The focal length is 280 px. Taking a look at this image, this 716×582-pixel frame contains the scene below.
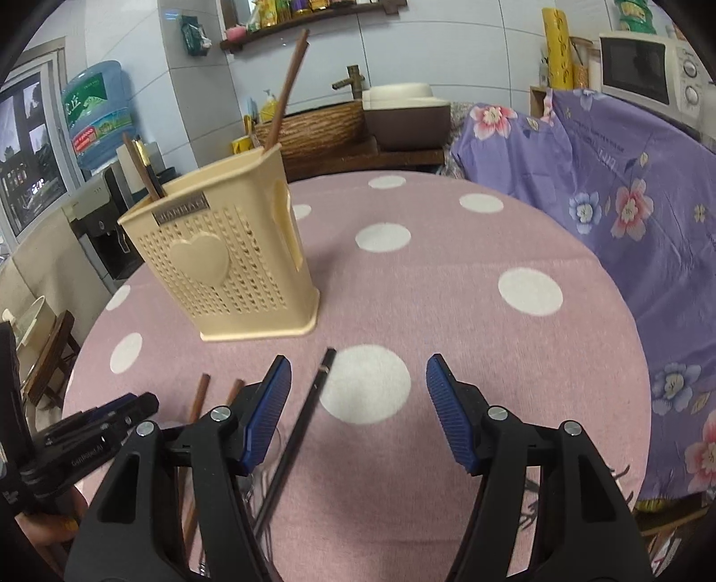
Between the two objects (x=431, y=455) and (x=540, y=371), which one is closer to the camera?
(x=431, y=455)

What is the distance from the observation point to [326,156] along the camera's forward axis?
721 millimetres

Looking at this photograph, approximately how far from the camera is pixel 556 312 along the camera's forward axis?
0.686 ft

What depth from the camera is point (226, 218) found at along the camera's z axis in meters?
0.163

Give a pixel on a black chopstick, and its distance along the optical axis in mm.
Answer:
(304, 412), 181 mm

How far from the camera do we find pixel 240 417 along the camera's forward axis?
0.246ft

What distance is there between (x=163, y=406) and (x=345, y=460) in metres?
0.186

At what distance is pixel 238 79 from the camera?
0.863 m

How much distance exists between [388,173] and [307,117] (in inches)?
12.75

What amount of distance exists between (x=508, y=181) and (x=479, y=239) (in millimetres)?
416

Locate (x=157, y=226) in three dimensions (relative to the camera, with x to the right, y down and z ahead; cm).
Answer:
(-15.1, -4.7, 16.1)

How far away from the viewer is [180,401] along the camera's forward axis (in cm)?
20.3

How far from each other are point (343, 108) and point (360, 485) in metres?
0.821

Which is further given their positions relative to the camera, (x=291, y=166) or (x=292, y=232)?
(x=291, y=166)

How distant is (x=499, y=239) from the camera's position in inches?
12.04

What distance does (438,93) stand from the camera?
0.872 meters

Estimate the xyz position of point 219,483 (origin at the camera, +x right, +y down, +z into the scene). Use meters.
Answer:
(-0.033, 0.046, 0.047)

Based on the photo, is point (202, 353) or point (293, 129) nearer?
point (202, 353)
